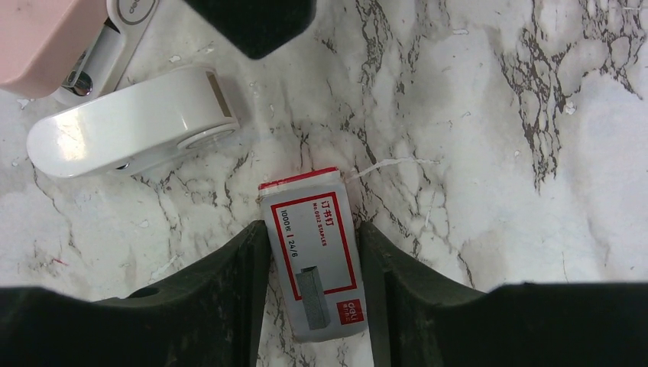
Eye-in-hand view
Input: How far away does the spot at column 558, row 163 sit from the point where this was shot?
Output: In this image, the depth of the spot at column 558, row 163 is roughly 149 millimeters.
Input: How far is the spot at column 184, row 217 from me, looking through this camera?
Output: The distance from the camera to the spot at column 184, row 217 is 153 millimeters.
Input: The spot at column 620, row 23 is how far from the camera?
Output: From where the picture was taken, the spot at column 620, row 23 is about 140 millimeters away.
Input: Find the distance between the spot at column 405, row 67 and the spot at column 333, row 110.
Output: The spot at column 405, row 67 and the spot at column 333, row 110 sit about 36 millimeters from each other.
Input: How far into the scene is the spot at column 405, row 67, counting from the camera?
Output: From where the picture was taken, the spot at column 405, row 67 is about 143 millimeters away.
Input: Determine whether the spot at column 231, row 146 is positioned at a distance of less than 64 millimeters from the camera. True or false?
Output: false
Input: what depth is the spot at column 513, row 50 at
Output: From where the picture was taken, the spot at column 513, row 50 is about 142 millimeters away.
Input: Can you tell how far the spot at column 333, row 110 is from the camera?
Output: The z-distance from the camera to the spot at column 333, row 110 is 146 millimeters.
